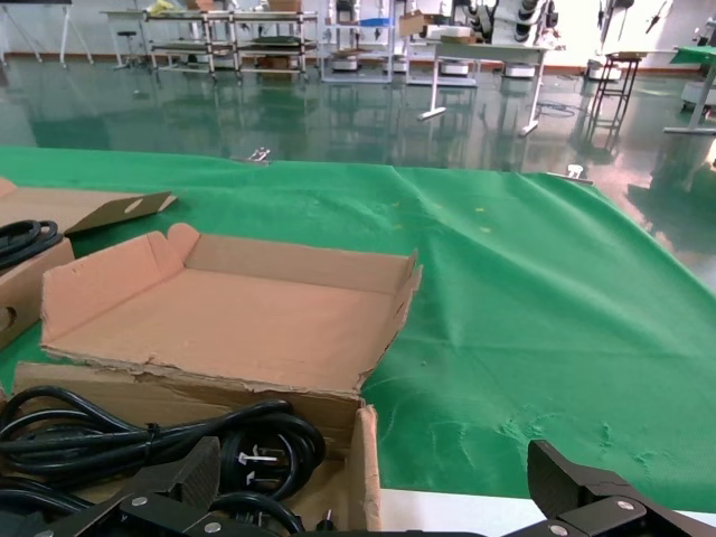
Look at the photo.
- closer: the spot at pixel (234, 119) or the spot at pixel (322, 45): spot at pixel (234, 119)
- nearest to cam (the spot at pixel (187, 427)|the spot at pixel (486, 28)): spot at pixel (187, 427)
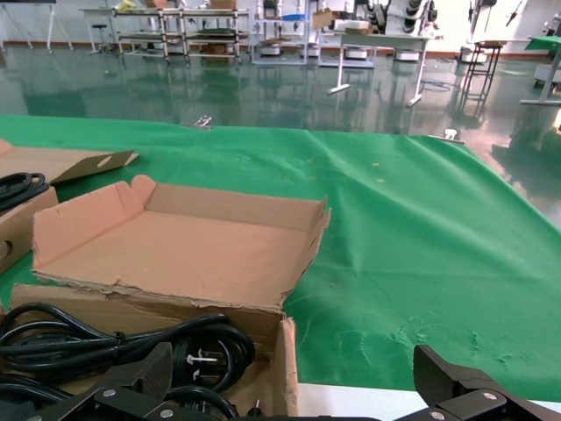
- closer: the spot at pixel (298, 80) or the spot at pixel (501, 285): spot at pixel (501, 285)
- nearest to cam (the spot at pixel (403, 295)|the spot at pixel (244, 89)): spot at pixel (403, 295)
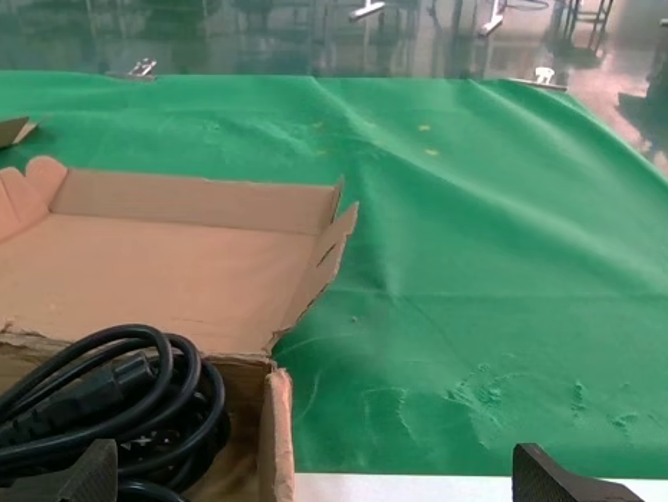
- closer: the spot at pixel (398, 373) or the spot at pixel (575, 151): spot at pixel (398, 373)
- nearest to cam (the spot at pixel (456, 46)|the spot at pixel (658, 360)): spot at pixel (658, 360)
